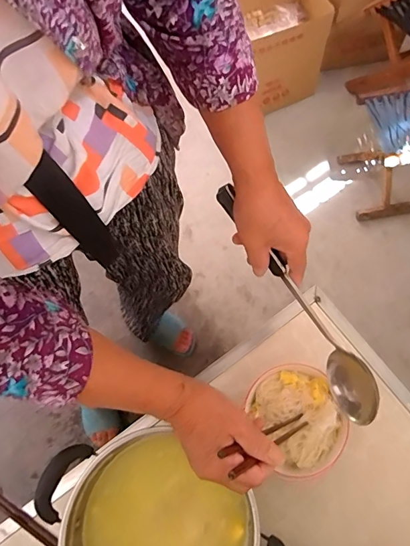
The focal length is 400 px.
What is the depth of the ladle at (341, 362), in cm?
47.6
